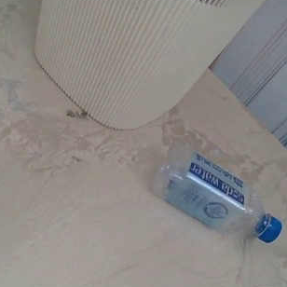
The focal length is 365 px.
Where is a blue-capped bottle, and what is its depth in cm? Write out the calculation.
Location: (210, 194)
Edge pixels: (162, 165), (277, 234)
Span in pixels = √((277 − 162)² + (234 − 165)²) = 134 px
Physical span ≈ 16.1 cm
Depth = focal length × physical span / span in pixels = 365 × 16.1 / 134 = 43.9 cm
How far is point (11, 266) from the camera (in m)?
0.334
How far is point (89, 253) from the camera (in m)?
0.371
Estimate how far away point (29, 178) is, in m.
0.394
